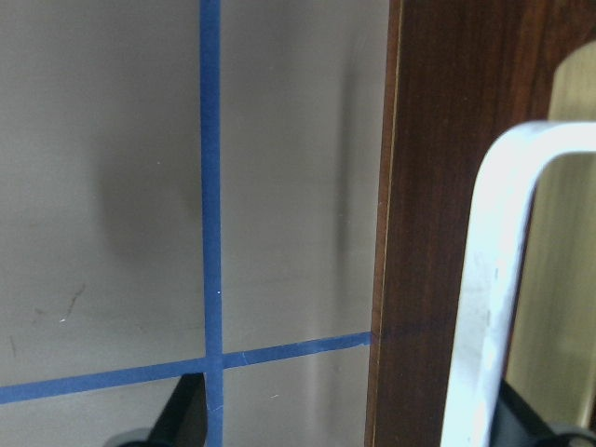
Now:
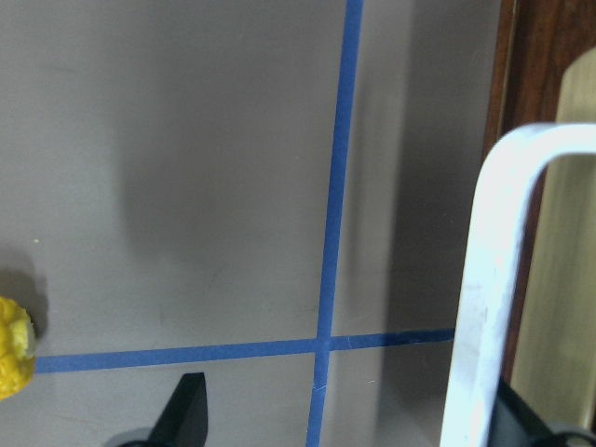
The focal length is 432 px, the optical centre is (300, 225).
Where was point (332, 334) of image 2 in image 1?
[224, 351]
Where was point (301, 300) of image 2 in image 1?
[182, 318]
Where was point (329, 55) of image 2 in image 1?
[185, 45]
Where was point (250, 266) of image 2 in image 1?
[117, 286]
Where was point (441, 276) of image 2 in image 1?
[343, 280]
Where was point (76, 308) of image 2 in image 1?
out of view
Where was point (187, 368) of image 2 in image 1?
[56, 402]
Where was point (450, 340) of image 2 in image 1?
[359, 346]
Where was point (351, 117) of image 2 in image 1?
[220, 114]
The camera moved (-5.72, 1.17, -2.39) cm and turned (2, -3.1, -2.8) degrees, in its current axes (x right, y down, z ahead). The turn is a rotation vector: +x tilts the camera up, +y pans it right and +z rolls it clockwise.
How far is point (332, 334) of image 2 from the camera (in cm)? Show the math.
Match in image 1: (224, 351)
Lens distortion: small
With the camera's turn undone = (224, 351) rotated by (-2, 3.1, 2.8) degrees = (241, 363)
Disparity in x = 241 - 332 = -91 px
Pixels from centre = 241 - 300 = -59 px
Depth = (focal length * move right - pixels from centre * move ahead) / disparity = (432 * (-5.72) - (-59) * (-2.39)) / (-91) = (-2471.04 - 141.01) / (-91) = -2612.05 / (-91) = 28.7 cm
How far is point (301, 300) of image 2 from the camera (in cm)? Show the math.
Match in image 1: (182, 318)
Lens distortion: small
With the camera's turn undone = (182, 318) rotated by (-2, 3.1, 2.8) degrees = (201, 327)
Disparity in x = 201 - 301 = -100 px
Pixels from centre = 201 - 300 = -99 px
Depth = (focal length * move right - pixels from centre * move ahead) / disparity = (432 * (-5.72) - (-99) * (-2.39)) / (-100) = (-2471.04 - 236.61) / (-100) = -2707.65 / (-100) = 27.1 cm
